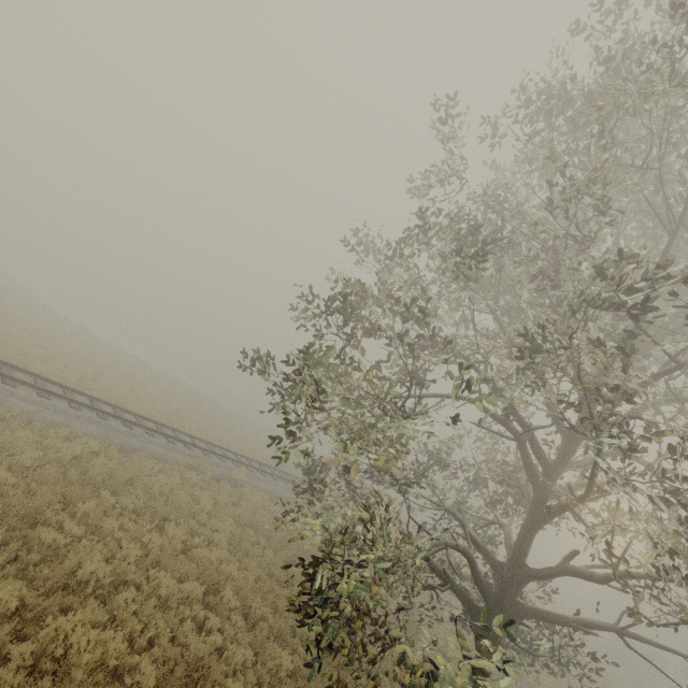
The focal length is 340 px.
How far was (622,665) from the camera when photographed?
109ft

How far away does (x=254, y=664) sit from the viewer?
23.9 feet

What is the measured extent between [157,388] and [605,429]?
30863mm

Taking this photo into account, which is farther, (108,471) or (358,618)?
(108,471)

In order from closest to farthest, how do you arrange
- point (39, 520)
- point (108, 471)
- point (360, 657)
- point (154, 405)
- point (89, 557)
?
point (360, 657) < point (89, 557) < point (39, 520) < point (108, 471) < point (154, 405)

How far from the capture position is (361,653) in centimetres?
492

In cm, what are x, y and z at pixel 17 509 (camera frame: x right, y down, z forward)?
(-670, 339, 707)

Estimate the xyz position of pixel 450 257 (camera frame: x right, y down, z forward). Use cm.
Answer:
(220, -178, 707)

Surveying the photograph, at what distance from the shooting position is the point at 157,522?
31.9ft

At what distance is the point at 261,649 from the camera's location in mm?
7379

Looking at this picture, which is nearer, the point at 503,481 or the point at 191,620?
the point at 191,620

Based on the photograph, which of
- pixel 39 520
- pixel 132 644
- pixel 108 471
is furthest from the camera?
pixel 108 471

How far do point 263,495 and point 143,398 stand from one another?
473 inches

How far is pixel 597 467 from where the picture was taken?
645 cm

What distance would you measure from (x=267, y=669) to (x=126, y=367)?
29.3 metres

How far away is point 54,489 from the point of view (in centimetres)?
842

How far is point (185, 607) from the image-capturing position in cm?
741

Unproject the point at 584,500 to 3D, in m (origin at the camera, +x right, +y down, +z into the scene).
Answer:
(5.04, 3.28, 7.22)

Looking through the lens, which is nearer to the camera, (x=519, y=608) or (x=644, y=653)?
(x=519, y=608)

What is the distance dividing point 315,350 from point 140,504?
728 centimetres
